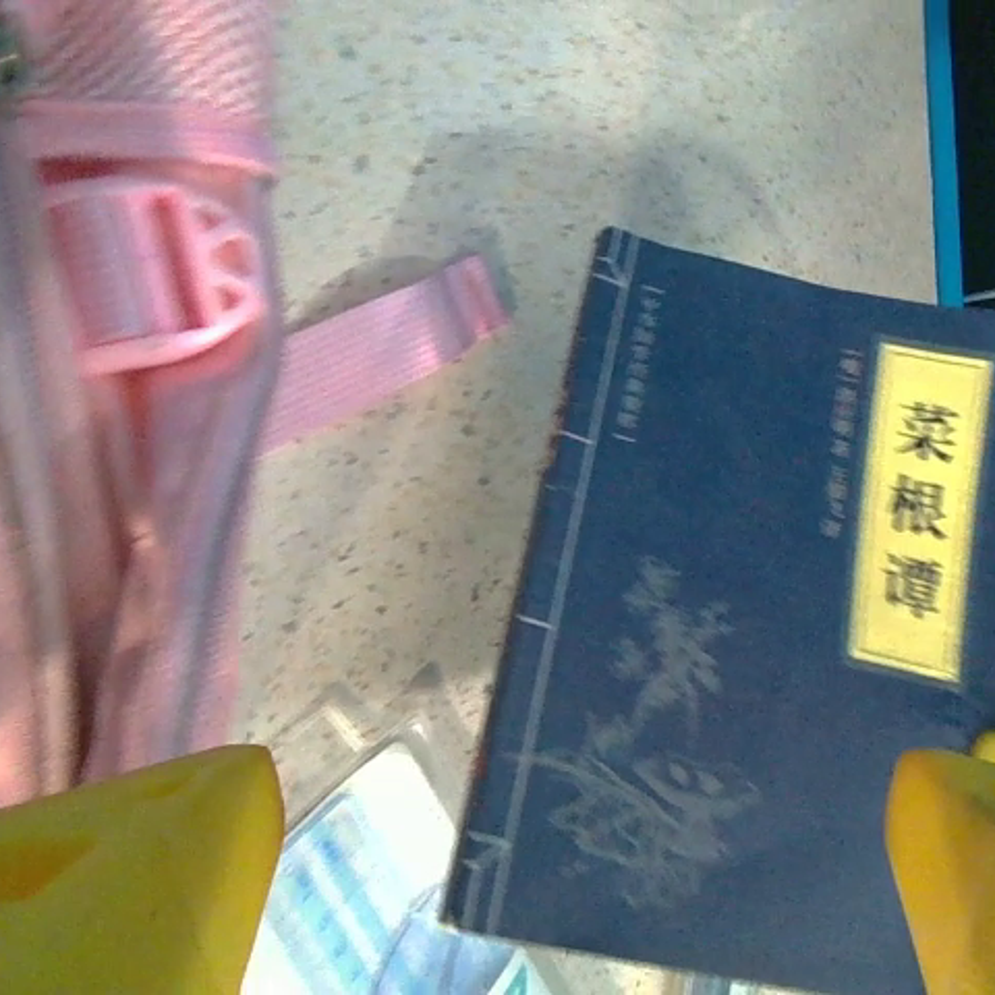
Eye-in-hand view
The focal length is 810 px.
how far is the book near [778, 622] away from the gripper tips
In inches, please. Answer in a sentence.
The gap from the gripper tips to the book near [778, 622] is around 4.9 in.
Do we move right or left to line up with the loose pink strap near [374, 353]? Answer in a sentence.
In the photo, the loose pink strap near [374, 353] is found to the left of the gripper.
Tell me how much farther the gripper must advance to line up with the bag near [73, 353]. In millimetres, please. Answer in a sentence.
The forward offset of the bag near [73, 353] from the gripper's fingertips along the gripper's pointing direction is 68 mm.
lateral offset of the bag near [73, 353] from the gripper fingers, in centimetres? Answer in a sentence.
To be in line with the bag near [73, 353], the fingertips should slide 9.0 cm to the left.
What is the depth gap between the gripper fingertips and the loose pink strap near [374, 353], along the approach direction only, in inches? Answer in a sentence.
To be level with the loose pink strap near [374, 353], the gripper must still advance 5.9 in.
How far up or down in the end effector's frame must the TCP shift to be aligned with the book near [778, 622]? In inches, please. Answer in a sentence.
The up/down offset of the book near [778, 622] from the tool axis, in the tool frame, is 1.9 in down.
